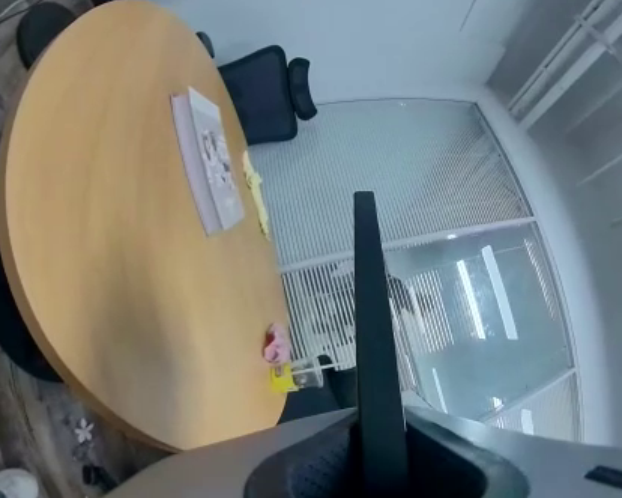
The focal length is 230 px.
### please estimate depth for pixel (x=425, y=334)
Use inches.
39.3 in

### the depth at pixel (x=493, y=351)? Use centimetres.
92.6 cm

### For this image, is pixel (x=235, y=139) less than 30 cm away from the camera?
No

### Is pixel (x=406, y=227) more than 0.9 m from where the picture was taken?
Yes

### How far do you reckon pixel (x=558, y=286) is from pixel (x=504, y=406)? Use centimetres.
97.7 cm

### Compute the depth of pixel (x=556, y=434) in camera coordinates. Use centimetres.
61.2 cm

